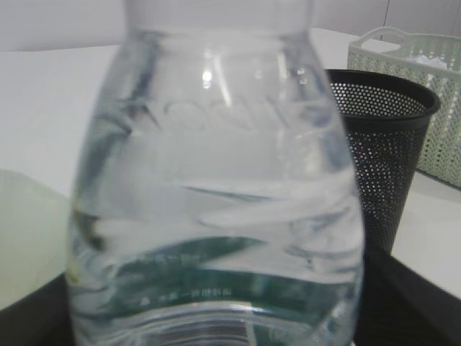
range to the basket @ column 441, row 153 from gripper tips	252mm.
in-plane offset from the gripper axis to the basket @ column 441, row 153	Right: 172mm and down: 28mm.
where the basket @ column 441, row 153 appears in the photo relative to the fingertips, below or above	Above.
